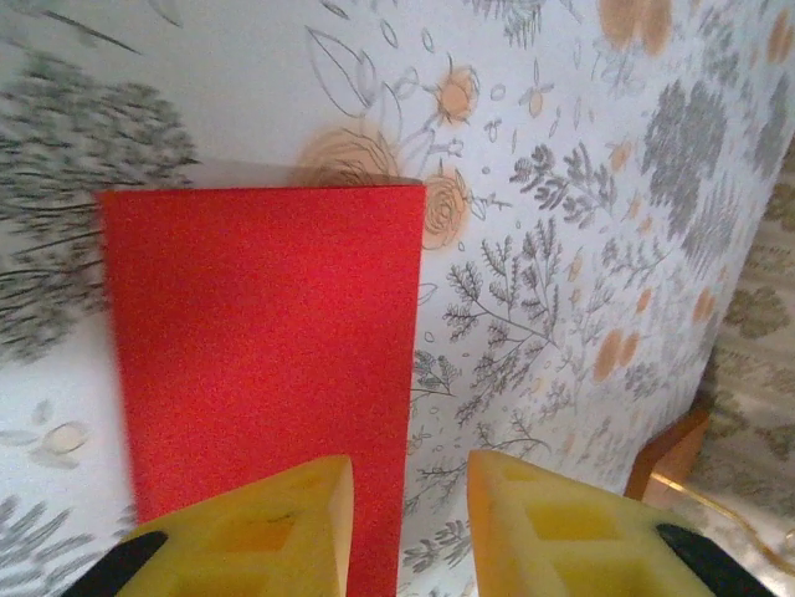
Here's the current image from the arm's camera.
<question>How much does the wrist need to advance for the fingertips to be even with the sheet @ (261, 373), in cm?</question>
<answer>4.2 cm</answer>
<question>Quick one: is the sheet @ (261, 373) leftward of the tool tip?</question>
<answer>Yep</answer>
